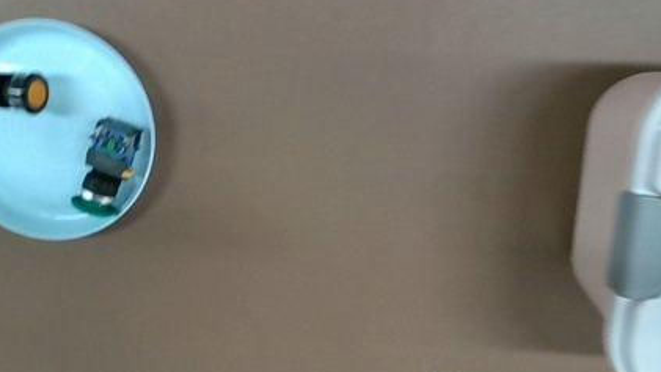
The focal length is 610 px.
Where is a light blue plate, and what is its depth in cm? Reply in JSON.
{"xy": [13, 160], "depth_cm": 52.7}
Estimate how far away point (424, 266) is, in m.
0.531
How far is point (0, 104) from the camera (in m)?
0.481
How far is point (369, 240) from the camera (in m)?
0.529
